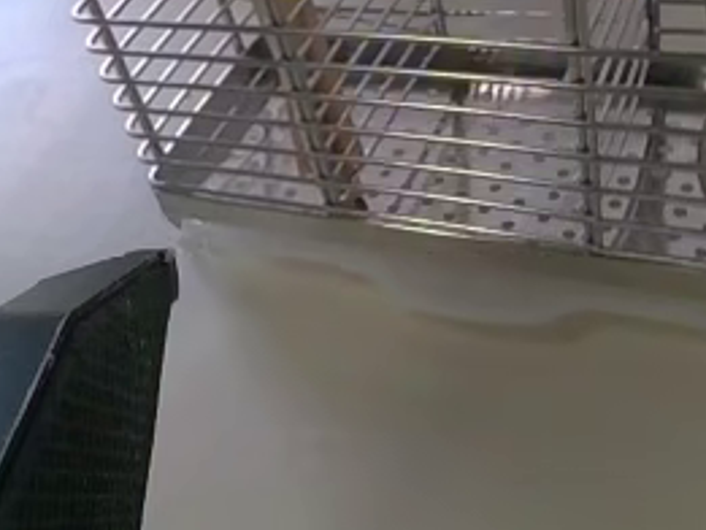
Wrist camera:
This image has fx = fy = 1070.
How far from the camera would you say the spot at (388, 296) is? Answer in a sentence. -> The camera's distance to the spot at (388, 296) comes out to 0.305 m.
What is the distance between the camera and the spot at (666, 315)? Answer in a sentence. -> The estimated depth of the spot at (666, 315) from the camera is 0.278 m.
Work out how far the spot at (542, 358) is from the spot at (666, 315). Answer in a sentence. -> The 3D distance between the spot at (542, 358) and the spot at (666, 315) comes to 0.034 m.
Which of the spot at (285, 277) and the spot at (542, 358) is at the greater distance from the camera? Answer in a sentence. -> Checking the spot at (285, 277) against the spot at (542, 358), the farther from the camera turns out to be the spot at (285, 277).
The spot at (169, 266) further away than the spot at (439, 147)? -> No.
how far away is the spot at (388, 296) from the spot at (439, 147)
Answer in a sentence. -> distance from the spot at (439, 147) to the spot at (388, 296) is roughly 0.053 m
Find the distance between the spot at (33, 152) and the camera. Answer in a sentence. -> Relative to the camera, the spot at (33, 152) sits at a depth of 0.394 m.
